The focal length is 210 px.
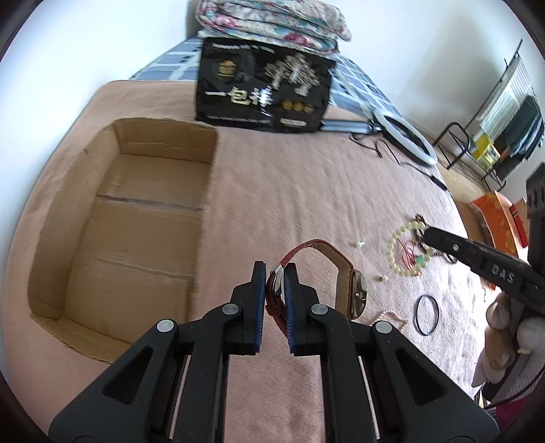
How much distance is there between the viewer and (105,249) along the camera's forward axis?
0.574ft

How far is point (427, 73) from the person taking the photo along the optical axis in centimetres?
109.8

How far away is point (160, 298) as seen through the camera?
17.2 cm

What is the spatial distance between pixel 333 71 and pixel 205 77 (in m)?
0.222

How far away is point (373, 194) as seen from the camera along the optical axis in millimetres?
338

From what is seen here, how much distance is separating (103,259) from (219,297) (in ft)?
0.450

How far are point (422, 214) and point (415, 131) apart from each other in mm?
412

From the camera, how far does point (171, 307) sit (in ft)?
0.561

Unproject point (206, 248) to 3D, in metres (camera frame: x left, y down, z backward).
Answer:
(0.072, 0.037, -0.218)

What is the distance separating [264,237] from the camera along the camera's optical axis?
0.797 ft

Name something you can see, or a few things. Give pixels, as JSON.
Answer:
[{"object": "red woven watch strap", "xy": [308, 245]}]

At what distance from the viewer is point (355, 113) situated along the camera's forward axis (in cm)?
53.4

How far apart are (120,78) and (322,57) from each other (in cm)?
52.0

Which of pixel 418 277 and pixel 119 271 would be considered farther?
pixel 418 277

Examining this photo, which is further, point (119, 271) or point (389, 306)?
point (389, 306)

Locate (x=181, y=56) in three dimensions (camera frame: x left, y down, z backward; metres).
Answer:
(0.328, -0.567, -0.537)

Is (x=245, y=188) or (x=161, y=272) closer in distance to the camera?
(x=161, y=272)

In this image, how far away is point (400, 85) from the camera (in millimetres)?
1274
